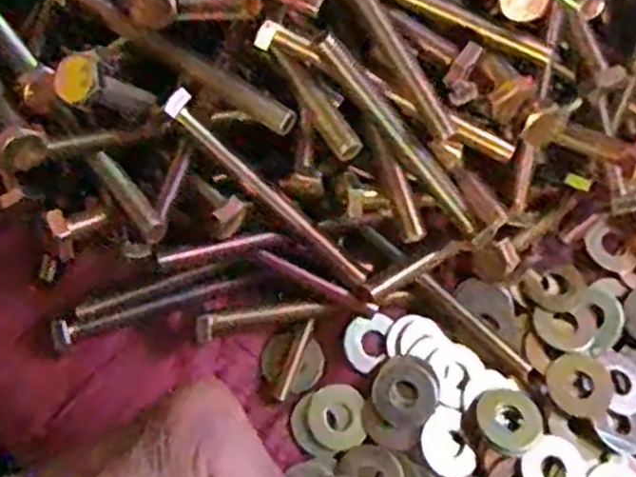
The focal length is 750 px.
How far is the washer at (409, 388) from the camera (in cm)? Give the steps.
Endpoints: (406, 356), (405, 429)
Actual size ~ 2.9 cm
Size in pixels = sqrt((406 - 405)**2 + (429 - 356)**2) = 73 px
Distance = focal length * actual size / size in pixels = 750 * 2.9 / 73 = 29.8 cm
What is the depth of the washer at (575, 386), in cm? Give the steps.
Endpoints: (546, 386), (614, 386)
Actual size ~ 2.7 cm
Size in pixels = 614 - 546 = 68 px
Distance = focal length * actual size / size in pixels = 750 * 2.7 / 68 = 29.8 cm
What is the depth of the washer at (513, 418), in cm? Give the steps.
Endpoints: (476, 421), (543, 421)
Actual size ~ 2.6 cm
Size in pixels = 543 - 476 = 67 px
Distance = focal length * actual size / size in pixels = 750 * 2.6 / 67 = 29.1 cm
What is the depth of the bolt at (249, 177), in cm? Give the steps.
Endpoints: (170, 96), (361, 288)
Actual size ~ 9.8 cm
Size in pixels = sqrt((361 - 170)**2 + (288 - 96)**2) = 271 px
Distance = focal length * actual size / size in pixels = 750 * 9.8 / 271 = 27.1 cm
